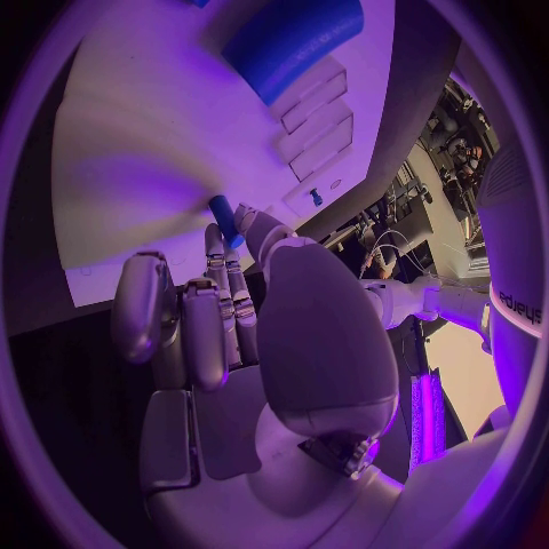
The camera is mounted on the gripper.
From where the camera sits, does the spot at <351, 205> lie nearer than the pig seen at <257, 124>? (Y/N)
This image doesn't seem to have a pig in it.
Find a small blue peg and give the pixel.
<224, 221>
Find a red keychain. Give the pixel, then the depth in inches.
I don't see the red keychain anywhere in the frame.
